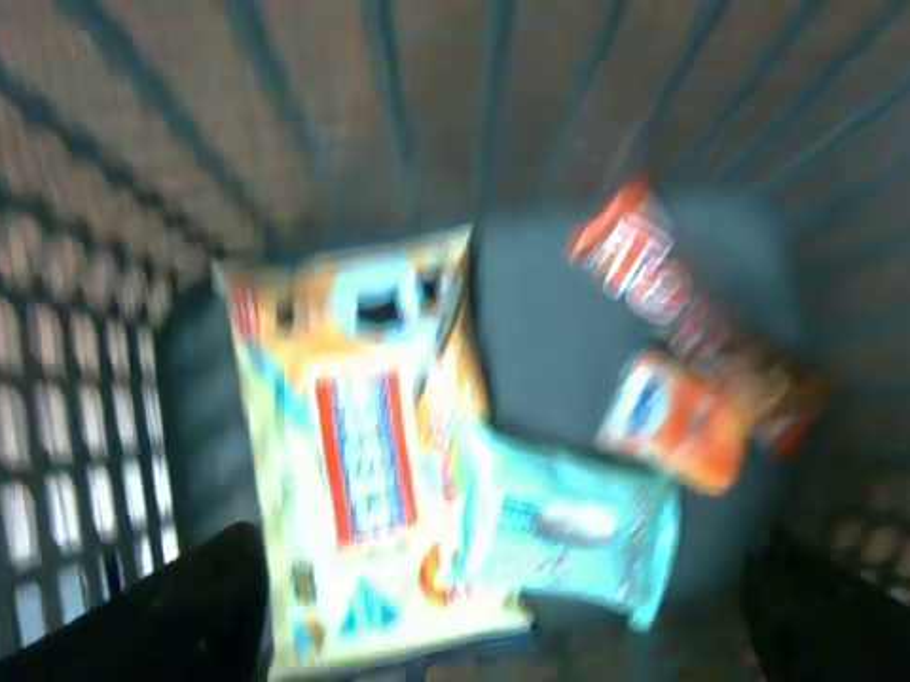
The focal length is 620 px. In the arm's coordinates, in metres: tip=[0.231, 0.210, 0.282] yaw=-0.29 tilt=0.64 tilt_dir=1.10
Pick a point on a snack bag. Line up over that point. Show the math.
Snack bag: at (575, 520)
Where the gripper would land: (439, 482)
Offset right in the picture ~ 0.070 m
Offset up in the picture ~ -0.019 m
Picture right, in the arm's axes = (cos(yaw), sin(yaw)) = (cos(-0.29), sin(-0.29)) = (0.958, -0.286)
Picture up, in the arm's axes = (-sin(yaw), cos(yaw)) = (0.286, 0.958)
Move = offset right * picture right + offset up * picture up = 0.070 * (0.958, -0.286) + (-0.019) * (0.286, 0.958) = (0.062, -0.038) m
New position = tip + move = (0.231, 0.210) + (0.062, -0.038) = (0.293, 0.172) m
Length of the move = sqrt(0.062**2 + (-0.038)**2) = 0.073 m
Lined up already (within 0.02 m)? 0.073 >= 0.02, so no
